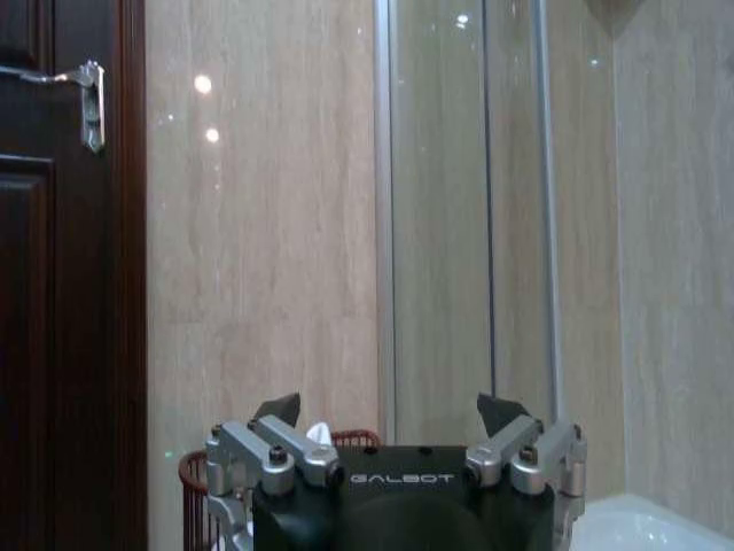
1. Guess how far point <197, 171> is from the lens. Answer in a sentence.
The scene depth at point <197, 171> is 787 mm.
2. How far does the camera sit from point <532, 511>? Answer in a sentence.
Relative to the camera, point <532, 511> sits at a depth of 123 mm.
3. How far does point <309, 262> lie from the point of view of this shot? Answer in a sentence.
Point <309, 262> sits 862 mm from the camera.
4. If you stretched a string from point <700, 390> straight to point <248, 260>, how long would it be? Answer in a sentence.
Measured in 3D, the distance from point <700, 390> to point <248, 260> is 1206 mm.
